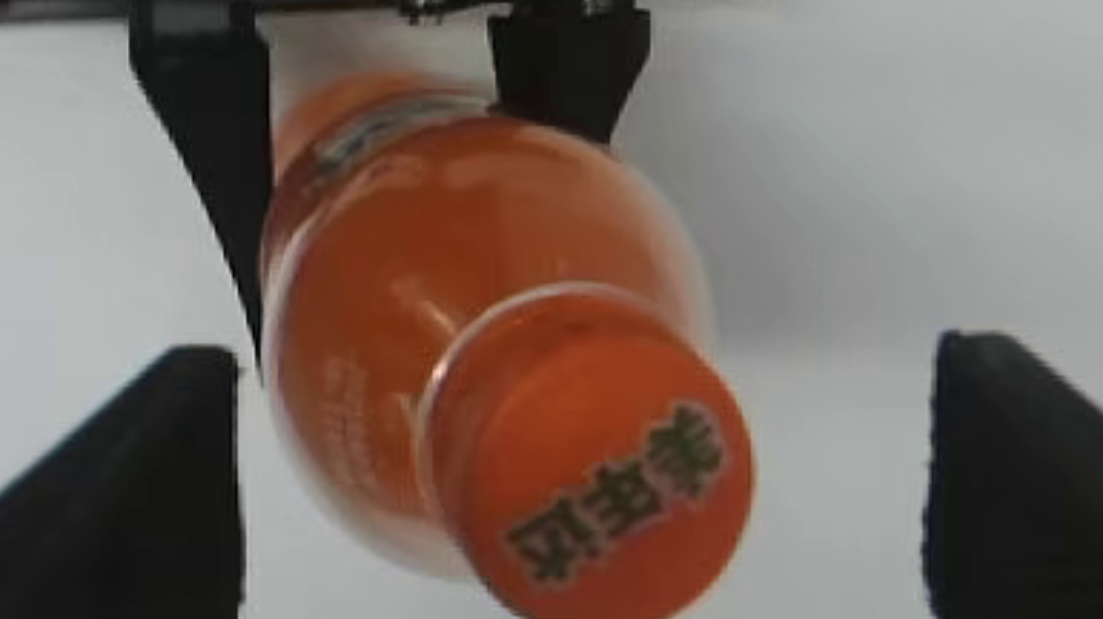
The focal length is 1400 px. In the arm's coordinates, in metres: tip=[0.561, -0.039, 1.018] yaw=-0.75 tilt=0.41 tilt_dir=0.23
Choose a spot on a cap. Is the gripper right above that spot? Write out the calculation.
Cap: at (597, 494)
Where the gripper would land: (581, 431)
Error right in the picture ≈ 0.001 m
Error up in the picture ≈ -0.006 m
Picture right, in the arm's axes = (cos(yaw), sin(yaw)) = (cos(-0.75), sin(-0.75)) = (0.732, -0.682)
Picture up, in the arm's axes = (-sin(yaw), cos(yaw)) = (0.682, 0.732)
Move = error right × picture right + error up × picture up = 0.001 × (0.732, -0.682) + (-0.006) × (0.682, 0.732) = (-0.003, -0.005) m
New position = tip + move = (0.561, -0.039) + (-0.003, -0.005) = (0.558, -0.044) m
Distance to move = √((-0.003)² + (-0.005)²) = 0.006 m
Lined up (within 0.02 m)? 0.006 < 0.02, so yes
